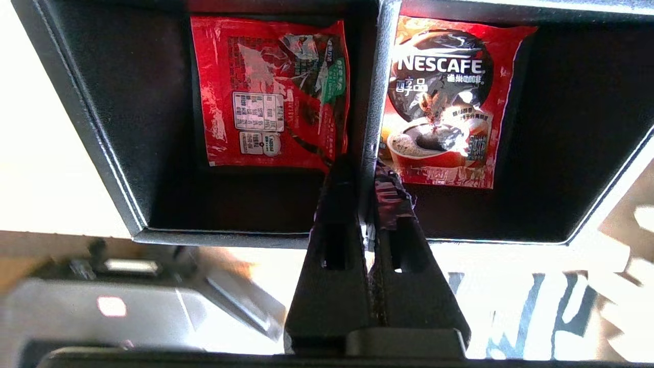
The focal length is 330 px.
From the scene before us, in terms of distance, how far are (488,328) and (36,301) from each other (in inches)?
31.60

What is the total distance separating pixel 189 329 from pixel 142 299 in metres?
0.08

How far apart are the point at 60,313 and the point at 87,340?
0.05 metres

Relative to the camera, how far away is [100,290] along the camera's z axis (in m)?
0.45

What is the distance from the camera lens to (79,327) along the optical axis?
1.501 feet

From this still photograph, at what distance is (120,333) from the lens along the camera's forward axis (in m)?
0.46

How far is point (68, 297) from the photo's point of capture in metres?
0.45

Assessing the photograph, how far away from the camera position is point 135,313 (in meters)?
0.46

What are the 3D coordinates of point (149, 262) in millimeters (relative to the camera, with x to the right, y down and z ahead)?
(-274, 118, 500)

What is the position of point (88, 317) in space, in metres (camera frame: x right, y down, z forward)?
(-0.338, 0.185, 0.457)

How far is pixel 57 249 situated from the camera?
0.50 metres

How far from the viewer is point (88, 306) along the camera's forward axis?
17.91 inches

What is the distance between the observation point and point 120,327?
1.502 ft

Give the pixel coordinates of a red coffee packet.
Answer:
(441, 102)

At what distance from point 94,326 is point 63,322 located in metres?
0.04
